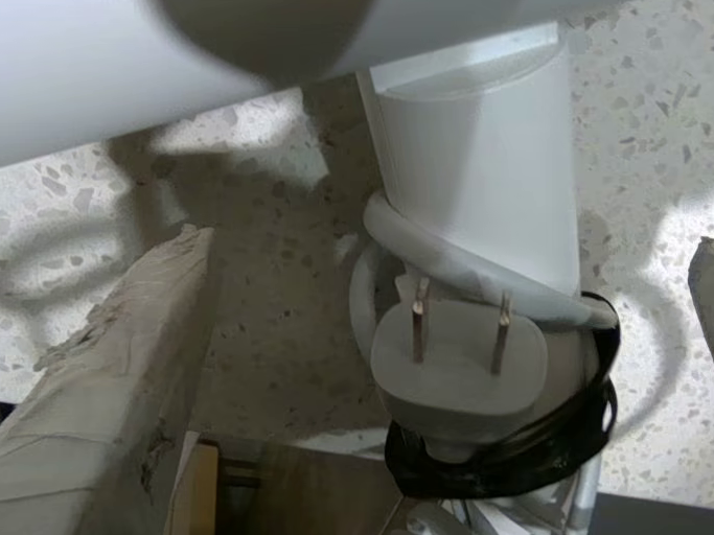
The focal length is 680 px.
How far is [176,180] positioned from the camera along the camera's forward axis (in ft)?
0.457

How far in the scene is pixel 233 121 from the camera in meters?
0.136

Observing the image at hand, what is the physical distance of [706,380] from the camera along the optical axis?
204 mm

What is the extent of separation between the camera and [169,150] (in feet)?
0.447

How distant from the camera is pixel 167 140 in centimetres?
13.5

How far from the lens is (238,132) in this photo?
13.7cm

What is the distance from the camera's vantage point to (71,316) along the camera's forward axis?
5.89 inches
